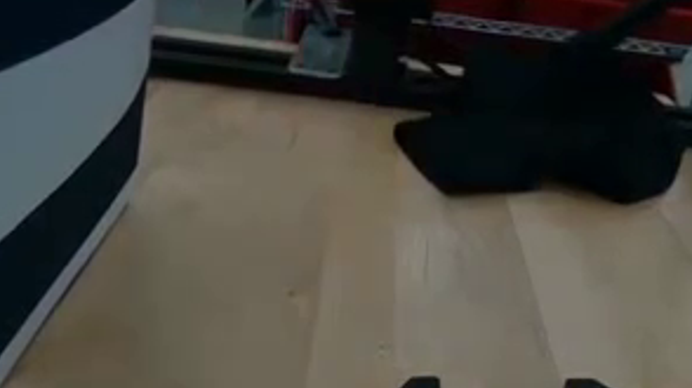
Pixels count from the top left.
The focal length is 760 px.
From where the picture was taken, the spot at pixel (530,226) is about 543 mm away.
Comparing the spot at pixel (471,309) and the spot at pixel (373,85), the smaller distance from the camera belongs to the spot at pixel (471,309).
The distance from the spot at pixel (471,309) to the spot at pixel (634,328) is 99 mm.
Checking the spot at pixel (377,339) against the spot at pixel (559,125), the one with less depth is the spot at pixel (377,339).
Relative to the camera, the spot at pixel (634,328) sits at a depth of 430 mm.
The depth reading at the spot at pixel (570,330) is 418 mm.
